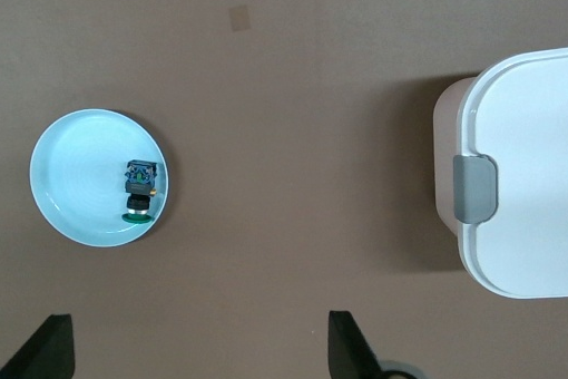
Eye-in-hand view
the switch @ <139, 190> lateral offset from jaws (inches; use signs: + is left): 4.2
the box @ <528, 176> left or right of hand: right
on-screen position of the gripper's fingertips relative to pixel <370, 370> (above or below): above
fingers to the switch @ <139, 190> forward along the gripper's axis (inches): 15.1
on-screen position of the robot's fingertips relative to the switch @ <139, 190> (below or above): below
